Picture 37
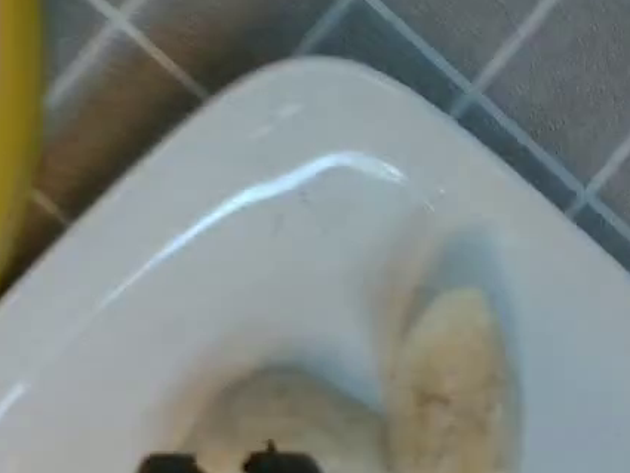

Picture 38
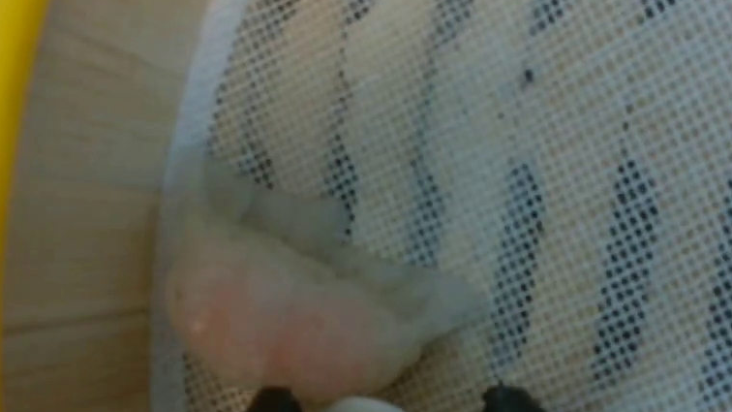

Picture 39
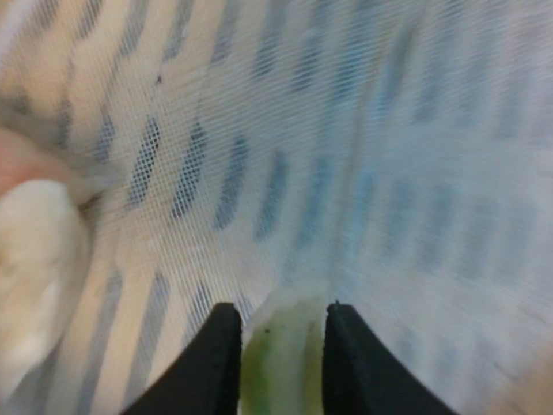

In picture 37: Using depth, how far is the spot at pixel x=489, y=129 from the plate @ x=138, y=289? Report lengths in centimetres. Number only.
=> 10.0
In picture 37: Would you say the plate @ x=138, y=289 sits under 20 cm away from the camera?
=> no
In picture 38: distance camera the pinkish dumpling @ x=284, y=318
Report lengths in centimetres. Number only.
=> 11.3
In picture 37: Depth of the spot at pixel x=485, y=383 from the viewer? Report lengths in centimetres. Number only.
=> 32.2
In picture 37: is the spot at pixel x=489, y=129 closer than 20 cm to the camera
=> no
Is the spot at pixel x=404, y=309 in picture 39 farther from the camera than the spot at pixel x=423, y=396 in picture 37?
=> no
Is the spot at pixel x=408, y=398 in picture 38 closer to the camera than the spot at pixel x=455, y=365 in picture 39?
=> yes
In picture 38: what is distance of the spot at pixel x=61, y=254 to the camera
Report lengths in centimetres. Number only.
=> 10.9
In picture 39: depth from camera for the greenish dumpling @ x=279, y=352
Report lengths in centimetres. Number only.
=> 14.3
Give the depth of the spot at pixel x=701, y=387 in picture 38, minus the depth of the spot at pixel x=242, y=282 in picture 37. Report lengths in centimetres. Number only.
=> -21.5
